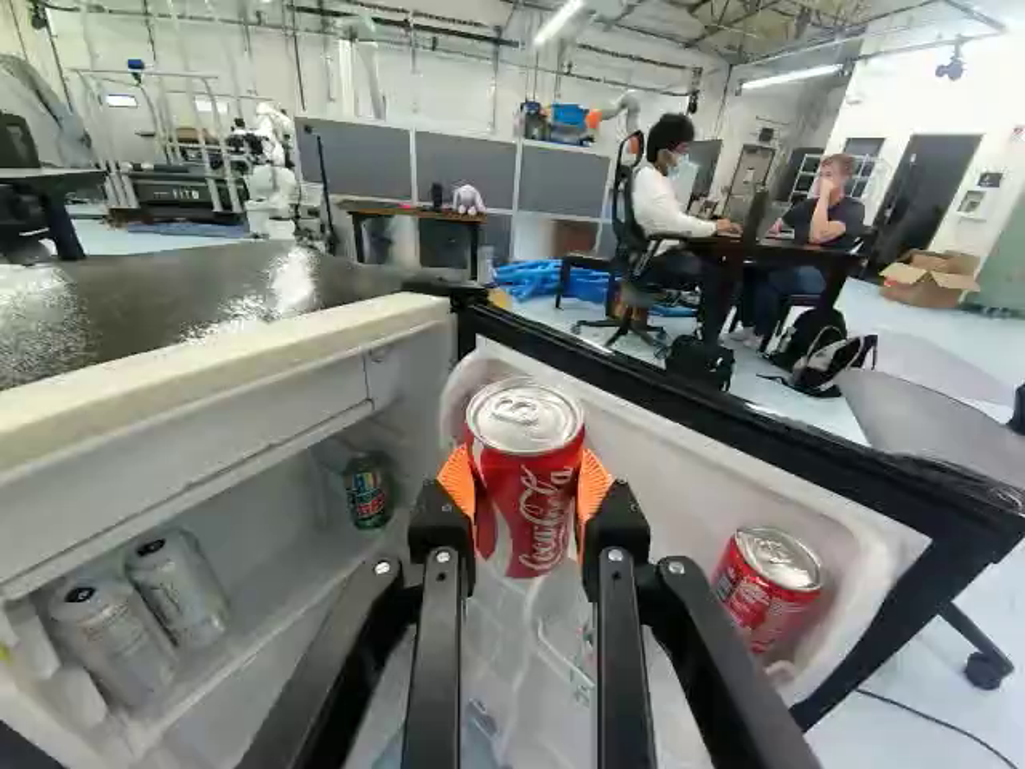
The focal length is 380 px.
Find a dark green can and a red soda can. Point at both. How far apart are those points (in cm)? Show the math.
Dark green can: pixel (367, 489), depth ≈ 58.2 cm
Red soda can: pixel (526, 479), depth ≈ 16.9 cm
Offset in the image plane ≈ 26.3 cm
Depth offset = 58.2 - 16.9 = 41.3 cm
Total distance = √(offset in the image plane² + depth offset²) = √(26.3² + 41.3²) = 49.0 cm
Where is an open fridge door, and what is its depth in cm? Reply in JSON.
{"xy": [721, 418], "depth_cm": 29.1}
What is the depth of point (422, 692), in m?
0.088
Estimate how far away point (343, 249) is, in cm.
319.8
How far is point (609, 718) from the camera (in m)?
0.083
